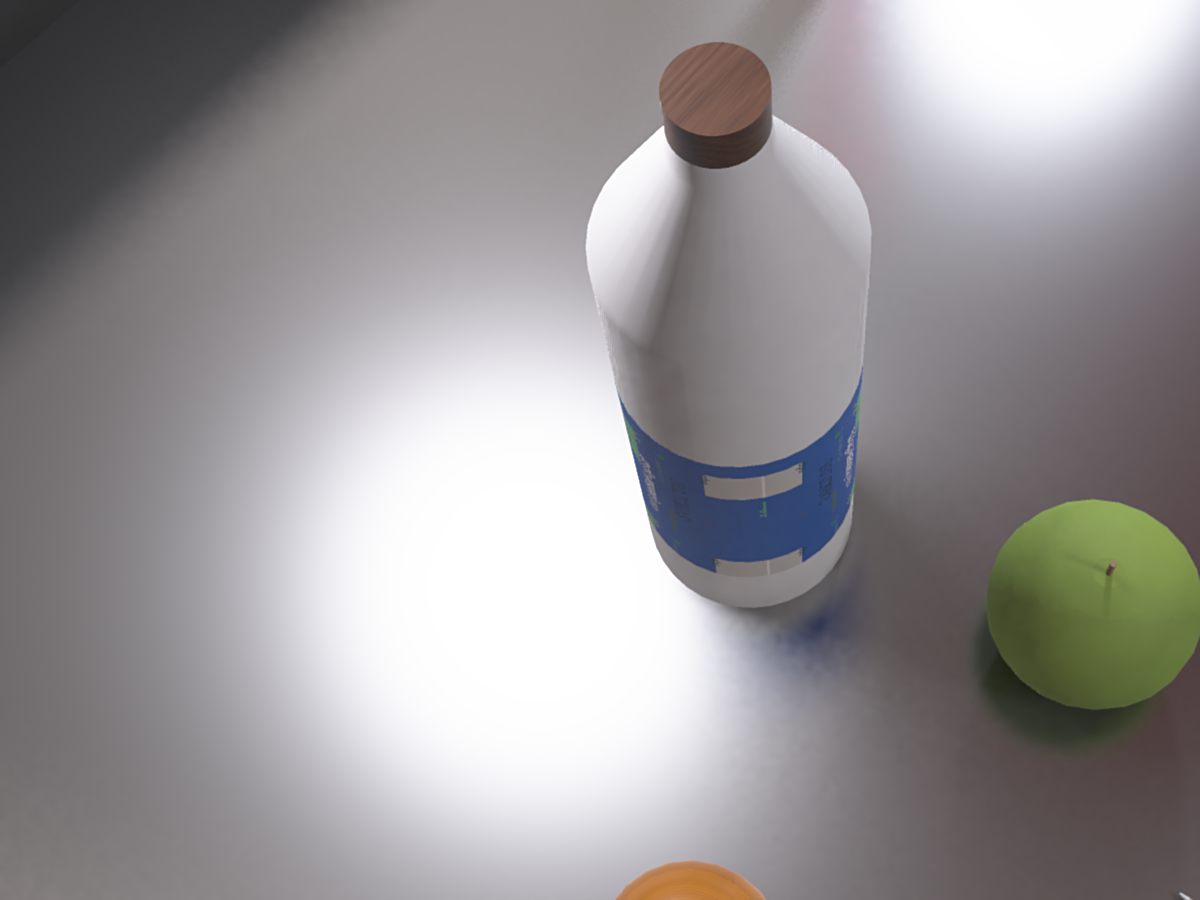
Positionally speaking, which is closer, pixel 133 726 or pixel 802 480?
pixel 802 480

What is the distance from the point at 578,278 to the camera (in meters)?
0.79

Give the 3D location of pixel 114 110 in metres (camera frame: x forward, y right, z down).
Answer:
(0.854, -0.247, -0.173)

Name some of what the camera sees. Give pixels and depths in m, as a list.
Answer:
- bottle (736, 331): 0.492 m

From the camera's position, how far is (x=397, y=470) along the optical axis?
75.6cm

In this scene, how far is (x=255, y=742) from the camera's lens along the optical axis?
2.340 feet

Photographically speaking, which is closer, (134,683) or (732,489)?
(732,489)

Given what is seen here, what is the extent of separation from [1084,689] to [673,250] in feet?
0.87

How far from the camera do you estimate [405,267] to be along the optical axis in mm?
798

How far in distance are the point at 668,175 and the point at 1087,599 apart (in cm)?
25.9

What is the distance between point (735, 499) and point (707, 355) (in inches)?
4.38

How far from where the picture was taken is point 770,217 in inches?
18.59

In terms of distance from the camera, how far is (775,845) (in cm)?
67.2

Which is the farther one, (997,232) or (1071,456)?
(997,232)

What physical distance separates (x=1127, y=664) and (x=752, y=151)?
28.0cm

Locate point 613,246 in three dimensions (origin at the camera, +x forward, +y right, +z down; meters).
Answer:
(0.502, 0.004, -0.061)

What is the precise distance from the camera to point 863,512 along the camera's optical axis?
72.4 centimetres

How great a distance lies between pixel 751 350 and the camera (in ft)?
1.63
